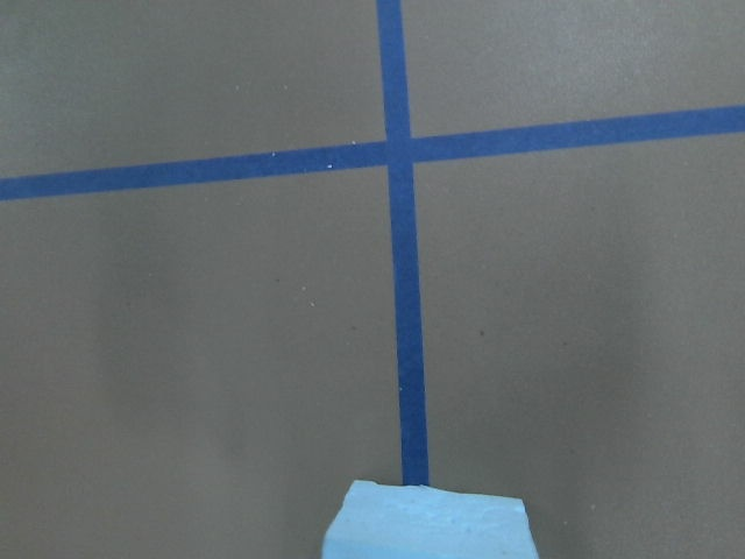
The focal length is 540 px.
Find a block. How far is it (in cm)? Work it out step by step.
Position in the image: (384, 521)
Edge pixels: (334, 519), (527, 519)
Size in pixels = 527 − 334 = 193 px
Physical size ≈ 6.3 cm
Depth = focal length × physical size / size in pixels = 540 × 6.3 / 193 = 17.6 cm
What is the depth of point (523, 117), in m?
0.210
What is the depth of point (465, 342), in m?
0.205
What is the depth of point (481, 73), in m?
0.214
